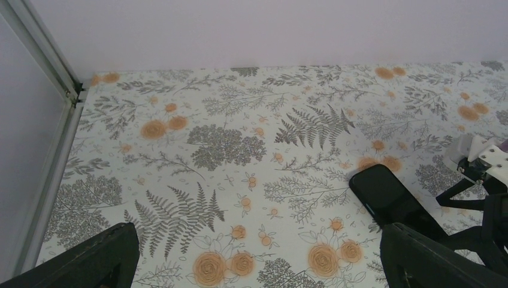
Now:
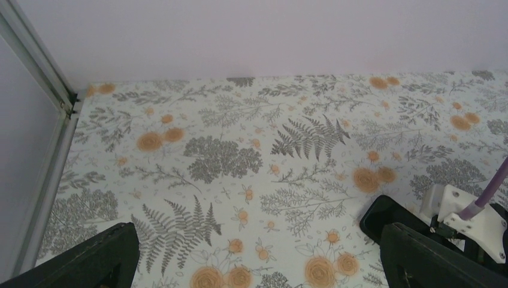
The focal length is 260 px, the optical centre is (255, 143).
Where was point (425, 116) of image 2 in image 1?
[431, 106]
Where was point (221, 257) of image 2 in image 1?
[224, 242]
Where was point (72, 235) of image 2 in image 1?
[77, 219]
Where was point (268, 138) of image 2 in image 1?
[272, 127]
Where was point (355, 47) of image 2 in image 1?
[361, 36]
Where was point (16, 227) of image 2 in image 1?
[23, 212]
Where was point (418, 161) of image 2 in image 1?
[424, 150]
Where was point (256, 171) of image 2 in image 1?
[259, 159]
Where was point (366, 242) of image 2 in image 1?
[371, 230]
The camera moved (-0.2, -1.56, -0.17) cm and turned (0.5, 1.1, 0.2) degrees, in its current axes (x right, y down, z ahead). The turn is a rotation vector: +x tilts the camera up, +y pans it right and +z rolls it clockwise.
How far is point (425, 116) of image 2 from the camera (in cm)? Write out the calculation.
In image 1: (431, 106)
Lens distortion: small
With the camera's turn undone = (431, 106) rotated by (-0.5, -1.1, -0.2) degrees = (423, 108)
Shift in y = 108 − 116 = -8 px, too small to triangulate
Depth ≈ 53.3 cm
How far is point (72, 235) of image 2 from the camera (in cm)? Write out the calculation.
In image 1: (77, 219)
Lens distortion: small
With the camera's turn undone = (77, 219) rotated by (-0.5, -1.1, -0.2) degrees = (69, 223)
Shift in y = 223 − 235 = -12 px
Pixels from centre = 223 − 143 = 80 px
Depth = (focal length × move down − pixels from centre × move ahead) ÷ shift = (260 × (-1.56) − 80 × (-0.17)) ÷ (-12) = (-405.6 − (-13.6)) ÷ (-12) = -392 ÷ (-12) = 32.7 cm
